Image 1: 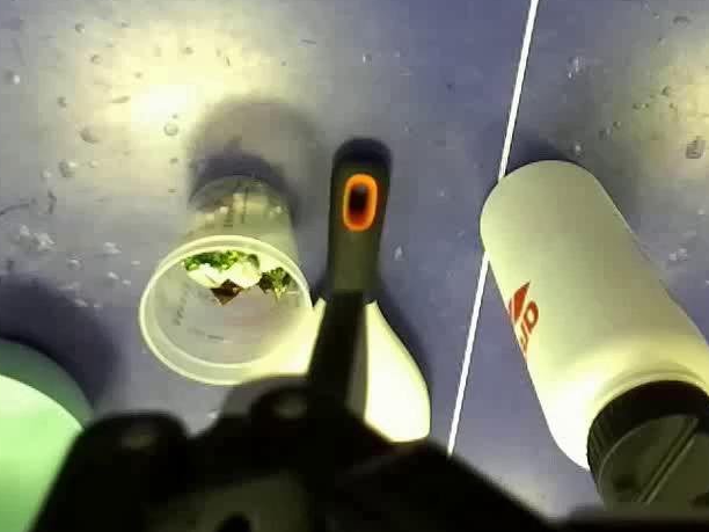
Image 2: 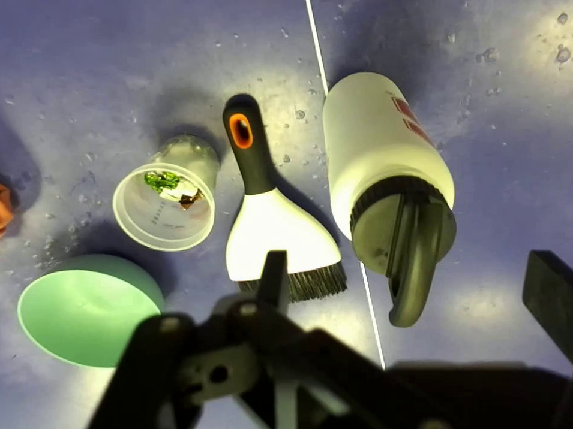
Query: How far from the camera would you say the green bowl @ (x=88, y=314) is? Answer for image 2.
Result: 0.636 metres
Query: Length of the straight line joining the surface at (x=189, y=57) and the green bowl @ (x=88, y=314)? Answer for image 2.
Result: 0.389 metres
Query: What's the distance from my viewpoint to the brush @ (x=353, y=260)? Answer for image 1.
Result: 0.556 metres
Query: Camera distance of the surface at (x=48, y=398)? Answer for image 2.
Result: 0.756 metres
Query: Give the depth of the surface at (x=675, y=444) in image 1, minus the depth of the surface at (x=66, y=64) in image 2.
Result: -0.104 metres
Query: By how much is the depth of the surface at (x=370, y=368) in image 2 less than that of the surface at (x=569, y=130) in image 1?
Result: 0.466 metres
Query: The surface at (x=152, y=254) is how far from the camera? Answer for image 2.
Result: 0.594 metres
